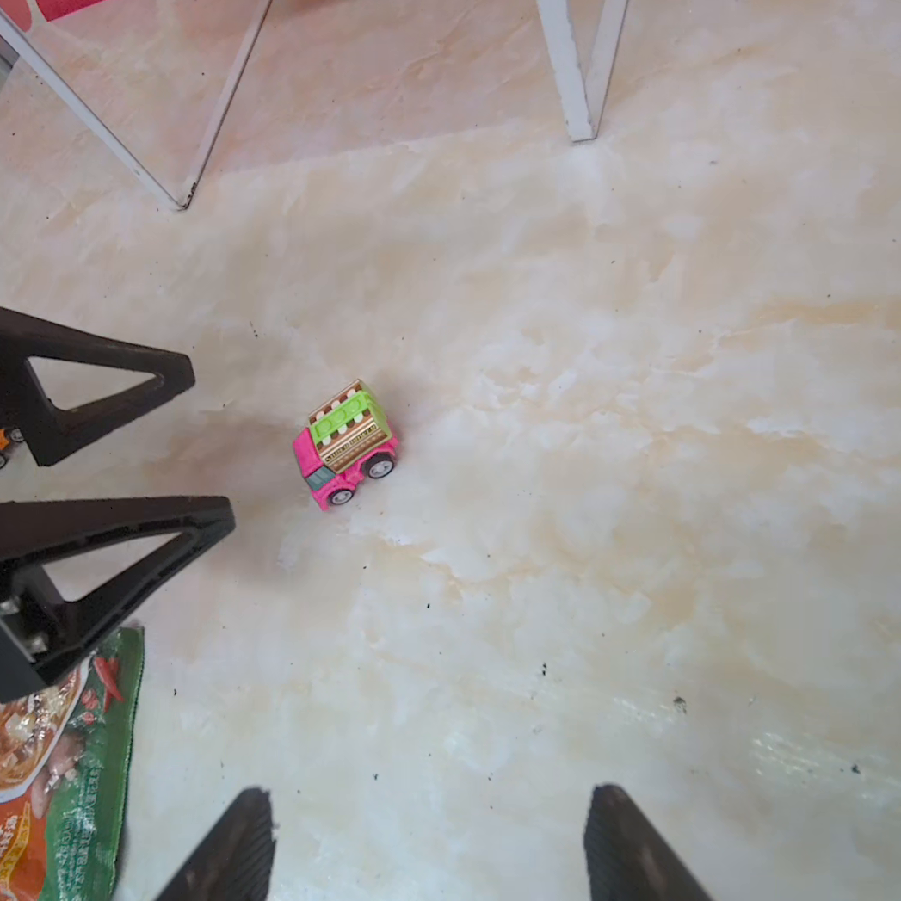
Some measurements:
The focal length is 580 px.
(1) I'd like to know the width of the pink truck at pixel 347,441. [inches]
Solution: 1.7 in or so.
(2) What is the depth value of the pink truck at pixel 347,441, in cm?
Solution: The camera is 24.1 cm from the pink truck at pixel 347,441.
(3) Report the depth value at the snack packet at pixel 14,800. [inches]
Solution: 10.8 in, roughly.
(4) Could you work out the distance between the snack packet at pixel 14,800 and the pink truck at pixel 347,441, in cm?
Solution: Approximately 22.8 cm.
